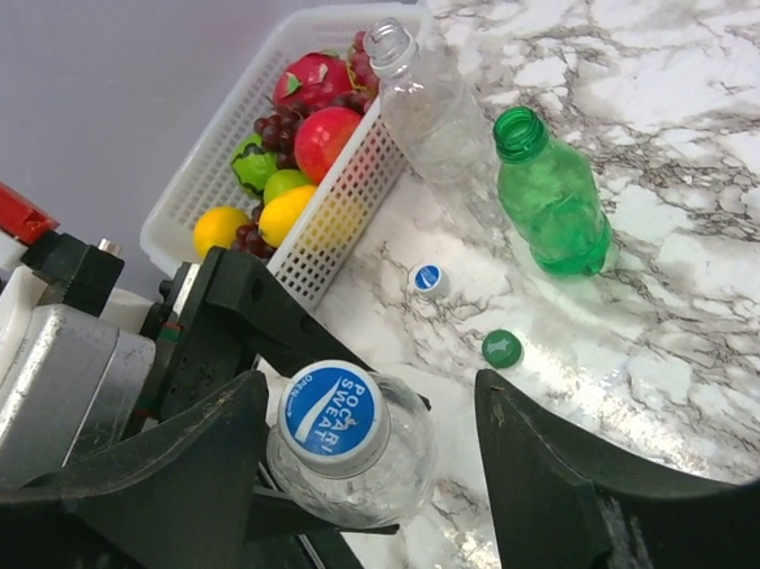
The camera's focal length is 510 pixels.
1. To come at the green cap at column 500, row 346 from its side facing the gripper, should you approach it from its left or right, in the camera's view? Answer in JSON.
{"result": "left"}
2. If your eyes travel down the frame, which of the blue-and-white cap at column 332, row 414 or the green bottle at column 545, row 182 is the final one they meet? Answer in JSON.
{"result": "the blue-and-white cap"}
3. To push the blue-and-white cap at column 332, row 414 away from the green cap at column 500, row 346, which side of the blue-and-white cap at column 332, row 414 does my hand go on, left or right, from the camera's view? Answer in JSON.
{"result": "right"}
4. If the camera were focused on the blue-and-white cap at column 332, row 414, would switching to the green cap at column 500, row 346 mean focusing farther away? Answer in JSON.
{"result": "yes"}
5. Which edge of the image, left or right, is the green bottle at column 545, row 182 closer to than the gripper is? Answer in JSON.
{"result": "right"}
